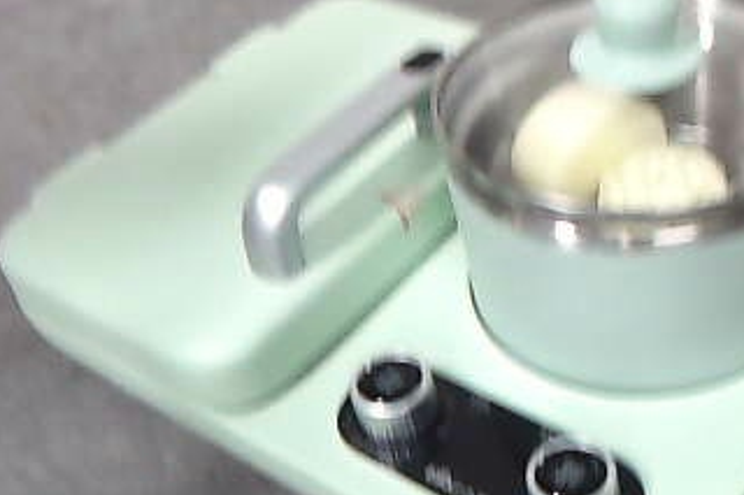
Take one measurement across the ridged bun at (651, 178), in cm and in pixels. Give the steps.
Actual size ≈ 4.8 cm
Edge pixels: (601, 178), (726, 178)
Size in pixels = 726 − 601 = 125 px
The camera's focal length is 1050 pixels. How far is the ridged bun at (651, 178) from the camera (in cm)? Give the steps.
Depth = focal length × actual size / size in pixels = 1050 × 4.8 / 125 = 40.3 cm
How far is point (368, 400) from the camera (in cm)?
40.6
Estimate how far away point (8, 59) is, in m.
0.748
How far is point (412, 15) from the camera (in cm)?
55.9
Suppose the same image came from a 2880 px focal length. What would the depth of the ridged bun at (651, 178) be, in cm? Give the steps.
Depth = focal length × actual size / size in pixels = 2880 × 4.8 / 125 = 110.6 cm
